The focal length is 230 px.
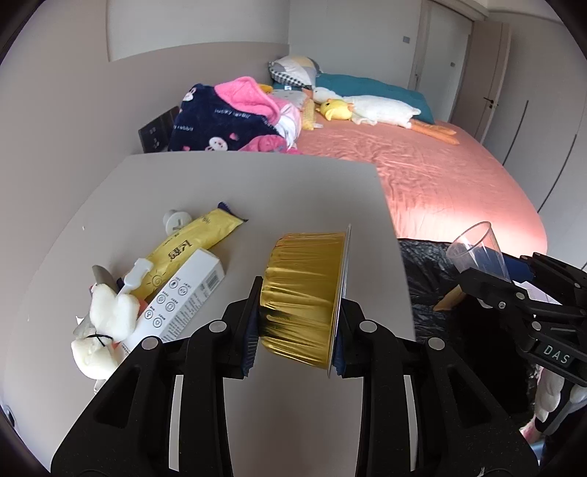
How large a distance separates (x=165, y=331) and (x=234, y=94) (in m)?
0.520

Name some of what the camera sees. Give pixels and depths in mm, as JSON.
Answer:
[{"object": "gold foil cup", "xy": [306, 294], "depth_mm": 90}, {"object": "table", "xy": [257, 190], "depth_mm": 288}]

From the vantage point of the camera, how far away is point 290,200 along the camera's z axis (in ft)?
0.908

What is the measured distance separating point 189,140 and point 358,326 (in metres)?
0.533

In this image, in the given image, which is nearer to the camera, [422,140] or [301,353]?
[301,353]

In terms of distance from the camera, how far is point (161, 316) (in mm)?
140

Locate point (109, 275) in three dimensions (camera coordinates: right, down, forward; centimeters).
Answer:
(-18.4, 4.2, 16.5)

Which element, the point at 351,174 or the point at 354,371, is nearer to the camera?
the point at 354,371

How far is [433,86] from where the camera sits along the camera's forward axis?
2816mm

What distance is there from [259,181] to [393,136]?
3.950ft

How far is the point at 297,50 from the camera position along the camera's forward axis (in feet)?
6.607

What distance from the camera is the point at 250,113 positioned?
1.519 ft

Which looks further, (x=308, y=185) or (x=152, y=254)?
(x=308, y=185)

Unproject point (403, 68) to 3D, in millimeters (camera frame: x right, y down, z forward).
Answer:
(1360, -2070, 2025)

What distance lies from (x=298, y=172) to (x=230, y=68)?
815 mm

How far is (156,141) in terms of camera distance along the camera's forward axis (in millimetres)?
446

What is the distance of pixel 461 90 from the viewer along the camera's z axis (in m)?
1.993

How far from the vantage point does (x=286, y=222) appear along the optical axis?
25.1 cm
